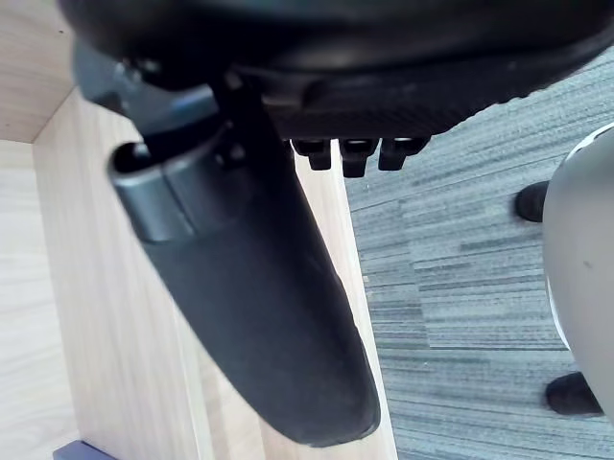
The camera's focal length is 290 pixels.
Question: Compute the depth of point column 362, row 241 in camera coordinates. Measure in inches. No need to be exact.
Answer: 27 in

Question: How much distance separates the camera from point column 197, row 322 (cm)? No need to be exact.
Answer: 5 cm

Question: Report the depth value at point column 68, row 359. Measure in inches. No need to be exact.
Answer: 19 in

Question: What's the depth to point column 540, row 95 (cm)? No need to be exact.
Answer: 48 cm

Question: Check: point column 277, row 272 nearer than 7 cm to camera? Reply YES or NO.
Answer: YES

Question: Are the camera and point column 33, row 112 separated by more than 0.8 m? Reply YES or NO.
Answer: NO

